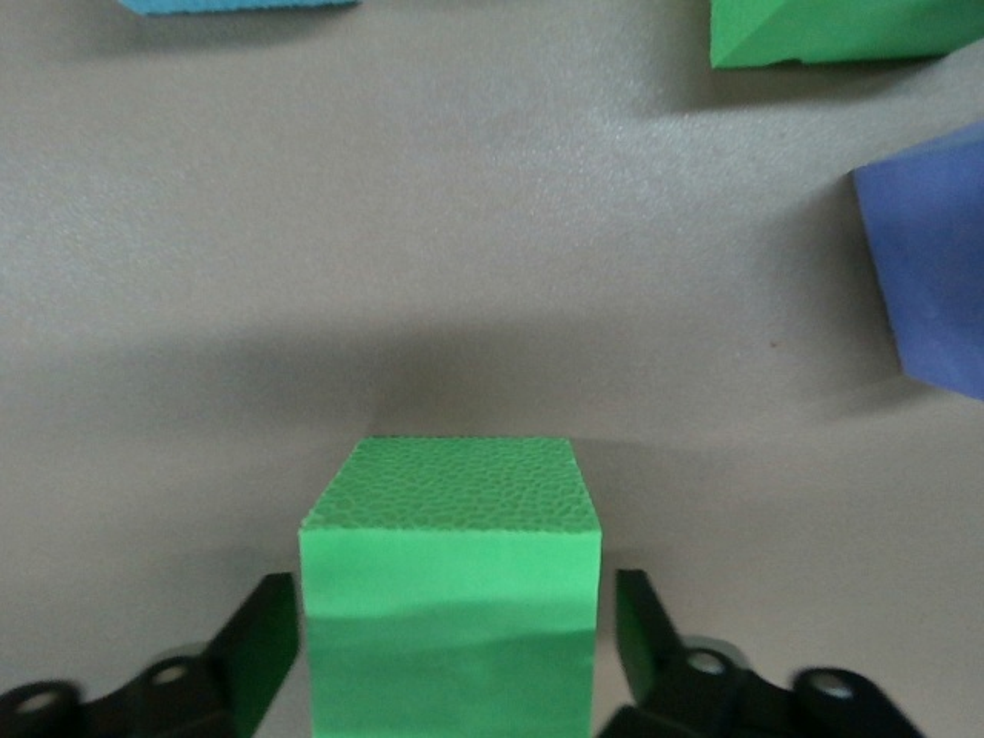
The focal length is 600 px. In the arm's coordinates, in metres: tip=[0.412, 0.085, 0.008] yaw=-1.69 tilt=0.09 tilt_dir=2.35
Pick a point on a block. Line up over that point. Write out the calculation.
Block: at (448, 585)
Where the gripper would land: (456, 588)
Offset right in the image ≈ 0.005 m
Offset up in the image ≈ 0.028 m
Image right, in the arm's axes = (cos(yaw), sin(yaw)) = (cos(-1.69), sin(-1.69)) = (-0.119, -0.993)
Image up, in the arm's axes = (-sin(yaw), cos(yaw)) = (0.993, -0.119)
Move = offset right * image right + offset up * image up = 0.005 * (-0.119, -0.993) + 0.028 * (0.993, -0.119) = (0.027, -0.008) m
New position = tip + move = (0.412, 0.085) + (0.027, -0.008) = (0.439, 0.077) m
Length of the move = sqrt(0.027^2 + (-0.008)^2) = 0.028 m
Lined up before moving (within 0.02 m)? 0.028 >= 0.02, so no
